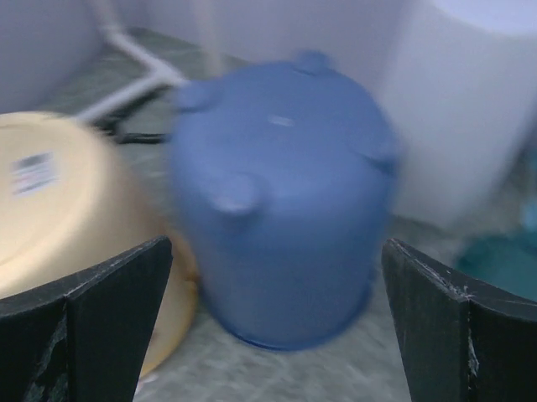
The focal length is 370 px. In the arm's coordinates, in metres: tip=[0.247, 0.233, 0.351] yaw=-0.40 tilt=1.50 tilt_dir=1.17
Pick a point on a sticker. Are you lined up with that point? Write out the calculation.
Sticker: at (33, 169)
Where the gripper would land if it went straight down: (295, 387)
Gap right in the picture ~ -0.207 m
Gap up in the picture ~ 0.121 m
Picture right, in the arm's axes = (cos(yaw), sin(yaw)) = (cos(-0.40), sin(-0.40)) = (0.921, -0.389)
Picture up, in the arm's axes = (-sin(yaw), cos(yaw)) = (0.389, 0.921)
Move = gap right * picture right + gap up * picture up = -0.207 * (0.921, -0.389) + 0.121 * (0.389, 0.921) = (-0.144, 0.192) m
Goal = tip + move = (0.247, 0.233) + (-0.144, 0.192) = (0.103, 0.425) m
Length of the move = sqrt((-0.144)**2 + 0.192**2) = 0.240 m
Lined up (within 0.02 m)? 0.240 >= 0.02, so no
